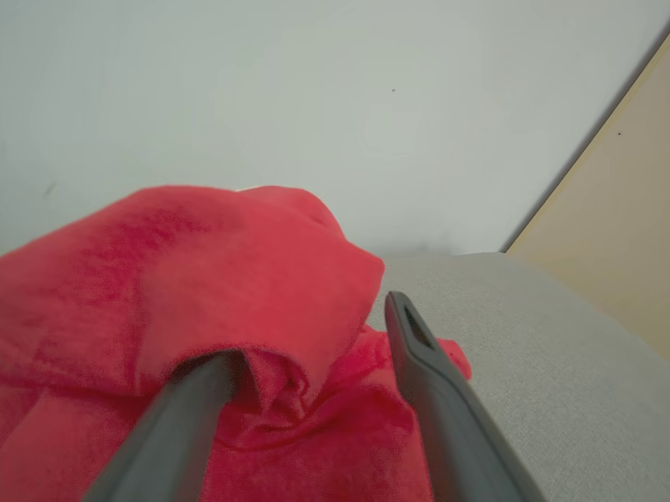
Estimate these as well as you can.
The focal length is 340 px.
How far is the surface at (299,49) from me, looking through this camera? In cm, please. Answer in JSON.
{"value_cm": 35.0}
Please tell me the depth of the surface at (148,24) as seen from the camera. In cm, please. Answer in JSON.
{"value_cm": 27.4}
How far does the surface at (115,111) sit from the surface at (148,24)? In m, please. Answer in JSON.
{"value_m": 0.074}
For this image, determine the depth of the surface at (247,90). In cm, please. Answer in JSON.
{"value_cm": 34.8}
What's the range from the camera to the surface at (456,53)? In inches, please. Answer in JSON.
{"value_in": 17.5}
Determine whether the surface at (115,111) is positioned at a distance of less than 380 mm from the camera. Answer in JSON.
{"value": true}
